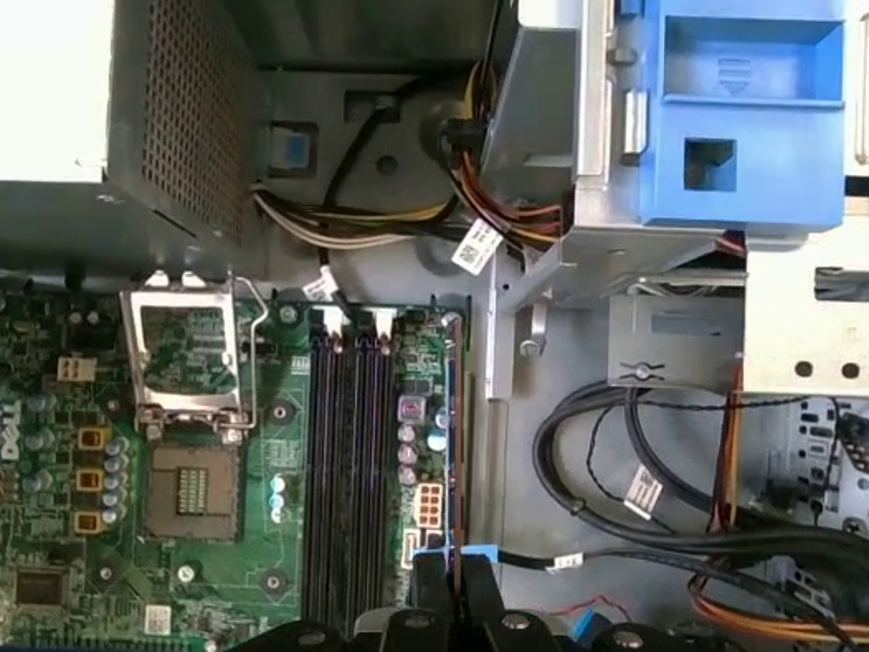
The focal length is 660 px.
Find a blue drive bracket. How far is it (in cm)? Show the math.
Location: (742, 154)
Edges: (649, 97), (842, 100)
Apparent size = sqrt((842 - 649)^2 + (100 - 97)^2) = 193 px
True size: about 3.9 cm
Depth = focal length * true size / apparent size = 660 * 3.9 / 193 = 13.3 cm
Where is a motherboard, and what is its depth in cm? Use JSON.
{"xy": [103, 537], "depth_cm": 28.7}
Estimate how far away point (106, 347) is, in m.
0.286
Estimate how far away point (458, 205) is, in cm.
28.8
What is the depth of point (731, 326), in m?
0.242
